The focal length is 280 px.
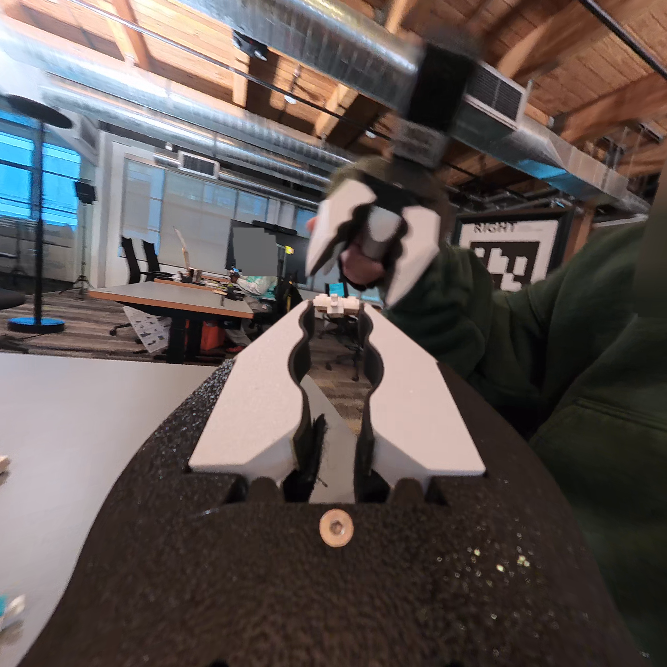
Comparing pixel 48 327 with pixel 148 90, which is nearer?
pixel 48 327

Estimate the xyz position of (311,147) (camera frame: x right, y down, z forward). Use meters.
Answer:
(-0.335, -2.783, 4.179)

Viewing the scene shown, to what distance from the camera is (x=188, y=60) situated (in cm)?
367.2

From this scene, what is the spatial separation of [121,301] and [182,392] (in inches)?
50.83

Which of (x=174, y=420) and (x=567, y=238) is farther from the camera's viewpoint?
(x=567, y=238)

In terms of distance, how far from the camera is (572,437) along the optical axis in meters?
0.25

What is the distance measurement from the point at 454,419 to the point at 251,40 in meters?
3.40

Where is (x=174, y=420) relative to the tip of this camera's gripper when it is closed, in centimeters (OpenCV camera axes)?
(-4.2, 3.8, -7.9)

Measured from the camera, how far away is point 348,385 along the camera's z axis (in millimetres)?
2768

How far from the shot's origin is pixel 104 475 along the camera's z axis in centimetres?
21.9

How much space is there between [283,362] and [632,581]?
0.28 metres

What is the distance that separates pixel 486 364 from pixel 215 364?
258.0 centimetres

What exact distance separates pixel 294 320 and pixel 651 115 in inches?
178.75

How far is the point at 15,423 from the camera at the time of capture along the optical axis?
26.1 centimetres

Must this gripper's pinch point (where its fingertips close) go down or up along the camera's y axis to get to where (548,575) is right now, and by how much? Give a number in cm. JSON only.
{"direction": "down", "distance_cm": 5.6}

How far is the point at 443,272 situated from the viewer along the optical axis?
0.29 meters

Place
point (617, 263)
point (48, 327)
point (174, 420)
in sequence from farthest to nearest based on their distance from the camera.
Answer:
point (48, 327)
point (617, 263)
point (174, 420)

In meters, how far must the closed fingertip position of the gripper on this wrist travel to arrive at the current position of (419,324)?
0.18

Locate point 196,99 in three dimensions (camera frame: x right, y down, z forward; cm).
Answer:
(-177.4, -302.8, 362.2)

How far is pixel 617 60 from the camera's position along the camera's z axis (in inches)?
103.82

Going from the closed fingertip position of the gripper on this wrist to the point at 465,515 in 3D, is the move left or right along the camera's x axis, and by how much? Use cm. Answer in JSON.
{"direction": "right", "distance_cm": 2.6}

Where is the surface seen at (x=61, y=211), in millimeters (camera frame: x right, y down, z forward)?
(-4636, -2086, 4767)

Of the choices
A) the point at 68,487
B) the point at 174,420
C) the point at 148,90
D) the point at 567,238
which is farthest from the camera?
the point at 148,90

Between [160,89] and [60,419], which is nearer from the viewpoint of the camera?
[60,419]

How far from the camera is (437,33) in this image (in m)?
0.17

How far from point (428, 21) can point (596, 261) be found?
11.970 feet

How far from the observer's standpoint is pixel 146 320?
2.38 m
